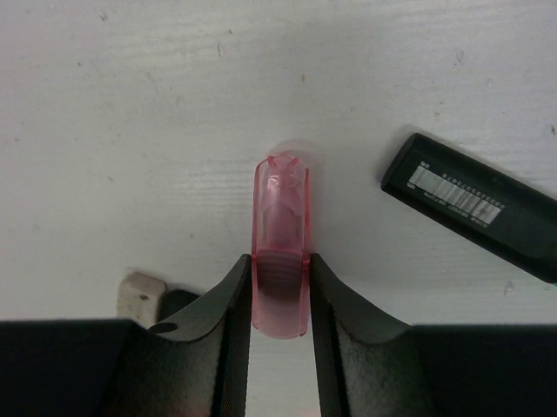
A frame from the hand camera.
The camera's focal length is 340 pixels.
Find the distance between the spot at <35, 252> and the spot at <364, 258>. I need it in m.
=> 0.166
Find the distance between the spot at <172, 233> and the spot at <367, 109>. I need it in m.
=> 0.100
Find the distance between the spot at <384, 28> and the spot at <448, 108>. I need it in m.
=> 0.035
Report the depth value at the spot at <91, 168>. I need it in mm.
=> 150
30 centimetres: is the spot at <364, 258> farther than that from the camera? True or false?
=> False.
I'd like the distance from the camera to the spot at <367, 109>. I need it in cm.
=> 12.3
